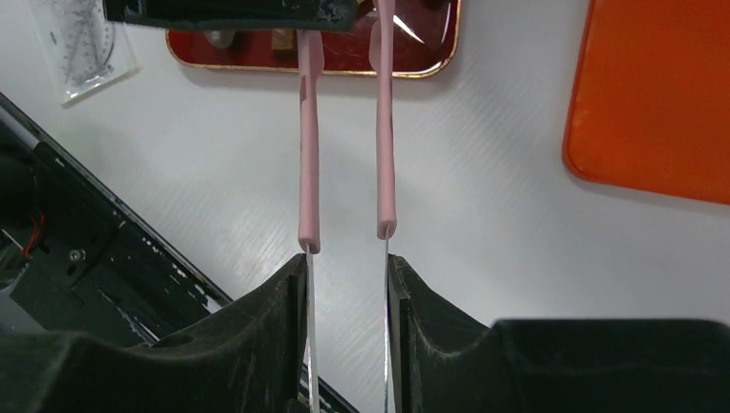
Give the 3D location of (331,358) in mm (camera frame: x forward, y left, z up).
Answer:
(338, 28, -124)

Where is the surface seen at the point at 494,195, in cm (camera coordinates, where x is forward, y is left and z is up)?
(32.5, -10.1, 0.9)

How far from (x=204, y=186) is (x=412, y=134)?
0.184 m

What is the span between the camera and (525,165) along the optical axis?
0.322m

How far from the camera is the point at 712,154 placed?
303mm

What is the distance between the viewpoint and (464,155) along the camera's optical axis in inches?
12.95

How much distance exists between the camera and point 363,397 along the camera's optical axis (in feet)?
1.093

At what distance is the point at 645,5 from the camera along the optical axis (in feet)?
1.025

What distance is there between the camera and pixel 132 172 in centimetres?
36.8

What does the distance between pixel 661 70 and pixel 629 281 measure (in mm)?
161

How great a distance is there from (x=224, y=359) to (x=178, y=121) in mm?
352

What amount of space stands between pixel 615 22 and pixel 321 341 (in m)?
0.339

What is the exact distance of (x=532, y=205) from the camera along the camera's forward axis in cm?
32.1

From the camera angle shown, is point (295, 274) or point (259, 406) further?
point (295, 274)

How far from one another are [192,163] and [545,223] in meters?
0.297

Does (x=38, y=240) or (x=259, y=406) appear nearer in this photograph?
(x=259, y=406)

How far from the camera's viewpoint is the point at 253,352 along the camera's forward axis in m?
0.071

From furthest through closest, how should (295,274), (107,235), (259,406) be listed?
(107,235), (295,274), (259,406)

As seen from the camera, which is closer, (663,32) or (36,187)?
(663,32)

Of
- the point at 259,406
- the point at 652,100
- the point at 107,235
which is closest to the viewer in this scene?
the point at 259,406

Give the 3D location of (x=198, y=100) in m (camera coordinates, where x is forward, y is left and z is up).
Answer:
(0.362, 0.145, 0.092)

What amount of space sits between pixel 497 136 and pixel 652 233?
13.6 centimetres

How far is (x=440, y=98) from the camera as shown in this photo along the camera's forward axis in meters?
0.333
